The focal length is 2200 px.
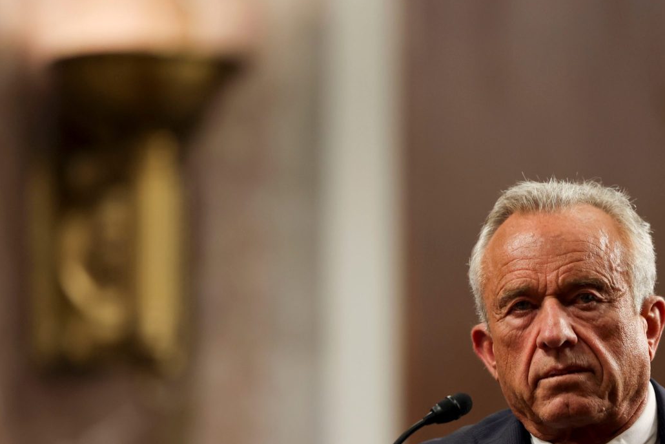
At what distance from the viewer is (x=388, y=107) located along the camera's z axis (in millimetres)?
6755

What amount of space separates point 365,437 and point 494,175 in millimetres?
894

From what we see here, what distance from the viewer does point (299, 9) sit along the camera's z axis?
662cm

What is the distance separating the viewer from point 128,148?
249 inches

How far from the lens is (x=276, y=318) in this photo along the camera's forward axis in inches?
258

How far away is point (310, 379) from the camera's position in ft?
21.6

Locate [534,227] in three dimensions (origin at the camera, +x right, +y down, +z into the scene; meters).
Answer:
(0.38, 0.01, 4.11)

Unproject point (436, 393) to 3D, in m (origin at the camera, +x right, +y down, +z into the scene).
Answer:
(0.31, 0.52, 6.64)

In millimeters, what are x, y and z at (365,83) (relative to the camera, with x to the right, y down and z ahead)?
(102, -424, 6742)

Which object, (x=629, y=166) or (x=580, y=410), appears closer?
(x=580, y=410)

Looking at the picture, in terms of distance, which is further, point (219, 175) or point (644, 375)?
point (219, 175)

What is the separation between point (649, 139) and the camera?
6842 mm

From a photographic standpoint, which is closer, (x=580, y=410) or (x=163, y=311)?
(x=580, y=410)

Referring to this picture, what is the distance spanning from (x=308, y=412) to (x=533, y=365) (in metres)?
2.67

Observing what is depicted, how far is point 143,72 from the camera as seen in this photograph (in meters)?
6.21

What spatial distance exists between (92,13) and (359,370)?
1336 mm

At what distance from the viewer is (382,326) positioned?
6.68m

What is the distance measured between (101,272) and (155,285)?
0.17 metres

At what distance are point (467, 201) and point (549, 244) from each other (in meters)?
2.70

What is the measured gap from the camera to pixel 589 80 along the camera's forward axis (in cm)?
689

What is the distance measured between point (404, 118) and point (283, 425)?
101cm
